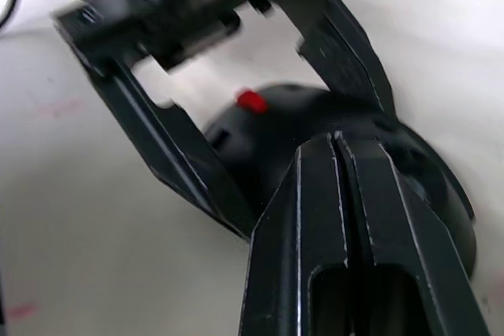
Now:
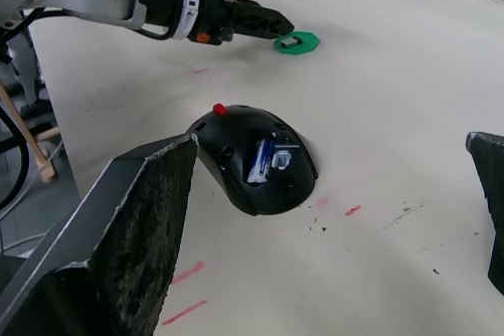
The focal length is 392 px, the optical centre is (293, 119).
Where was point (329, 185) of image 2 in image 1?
[503, 244]
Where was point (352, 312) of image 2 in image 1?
out of view
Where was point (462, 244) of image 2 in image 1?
out of view
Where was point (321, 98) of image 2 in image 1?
[415, 56]
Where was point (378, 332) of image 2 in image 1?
out of view
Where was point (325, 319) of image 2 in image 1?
out of view
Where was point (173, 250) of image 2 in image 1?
on the gripper
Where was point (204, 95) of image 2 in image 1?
[214, 70]
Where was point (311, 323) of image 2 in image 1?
out of view
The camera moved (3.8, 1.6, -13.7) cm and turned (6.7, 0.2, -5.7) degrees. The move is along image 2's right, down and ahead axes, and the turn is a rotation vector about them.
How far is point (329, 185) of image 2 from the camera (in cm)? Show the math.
In image 1: (503, 244)
Lens distortion: small
Corrected for the turn = (503, 244) rotated by (-6.7, -0.2, 5.7) degrees = (495, 318)
Disparity in x = 495 - 329 = 166 px
Pixels from centre = 495 - 293 = 202 px
Depth = (focal length * move right - pixels from centre * move ahead) / disparity = (392 * 3.8 - 202 * (-13.7)) / 166 = (1489.6 - (-2767.4)) / 166 = 4257 / 166 = 25.6 cm
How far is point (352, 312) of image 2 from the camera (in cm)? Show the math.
In image 1: out of view, so can't triangulate
Estimated depth ≈ 18.3 cm
